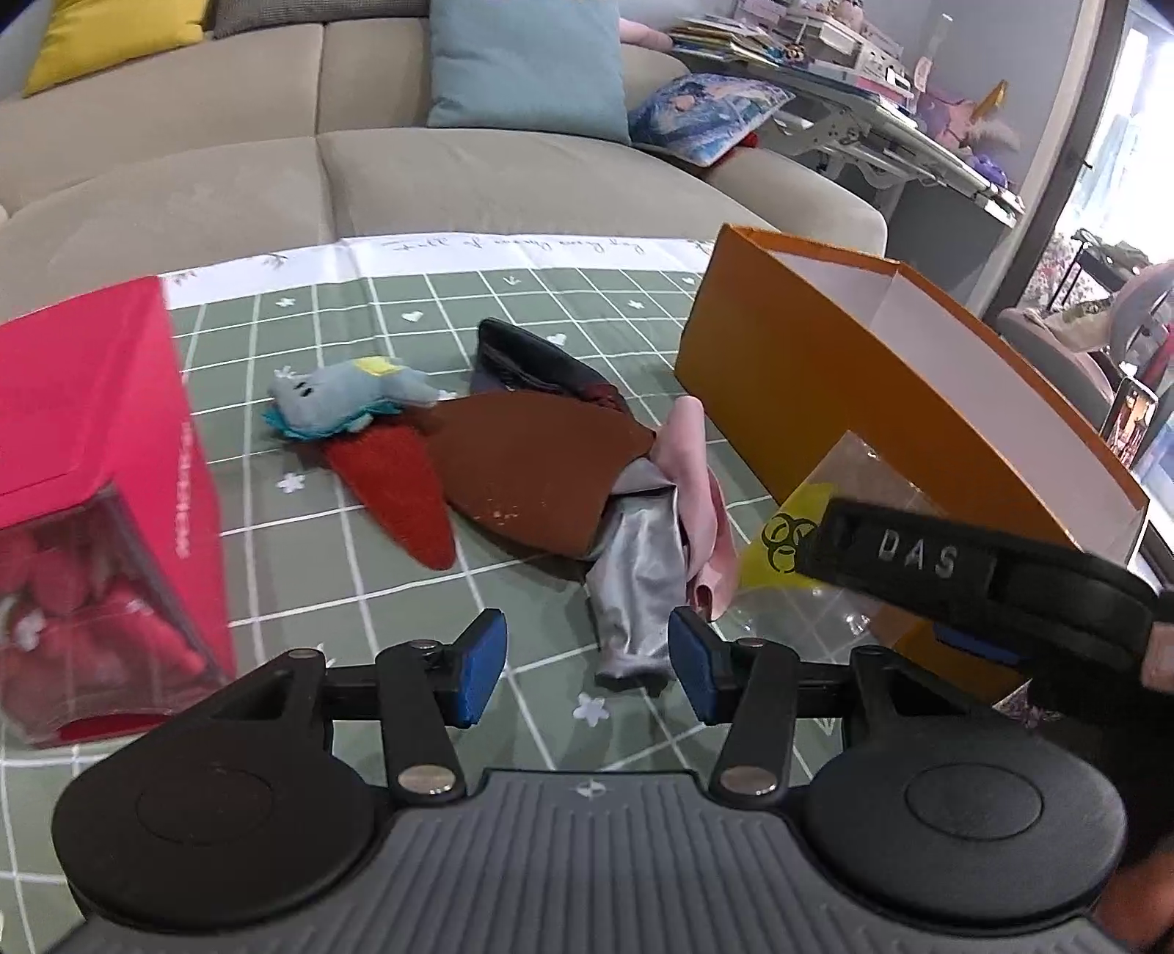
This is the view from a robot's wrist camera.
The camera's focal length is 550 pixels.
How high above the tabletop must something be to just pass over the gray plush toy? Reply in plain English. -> Its top is 36 mm up.
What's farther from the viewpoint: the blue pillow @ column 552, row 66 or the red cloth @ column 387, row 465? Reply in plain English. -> The blue pillow sits farther back.
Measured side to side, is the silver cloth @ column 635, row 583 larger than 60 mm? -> no
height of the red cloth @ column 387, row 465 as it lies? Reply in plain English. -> It's 19 mm tall.
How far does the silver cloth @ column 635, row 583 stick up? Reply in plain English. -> I'd say 42 mm.
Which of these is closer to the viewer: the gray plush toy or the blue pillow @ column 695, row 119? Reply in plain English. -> The gray plush toy, it seems.
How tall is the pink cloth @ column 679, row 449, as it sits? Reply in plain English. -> It stands 65 mm high.
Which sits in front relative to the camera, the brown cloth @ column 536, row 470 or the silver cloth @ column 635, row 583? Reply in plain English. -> The silver cloth is nearer the lens.
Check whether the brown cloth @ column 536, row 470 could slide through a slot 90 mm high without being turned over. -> yes
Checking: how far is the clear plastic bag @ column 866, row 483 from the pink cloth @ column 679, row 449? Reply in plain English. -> It comes to 84 mm.
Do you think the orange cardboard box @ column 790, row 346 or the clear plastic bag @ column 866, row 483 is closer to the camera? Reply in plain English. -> I'd say the clear plastic bag.
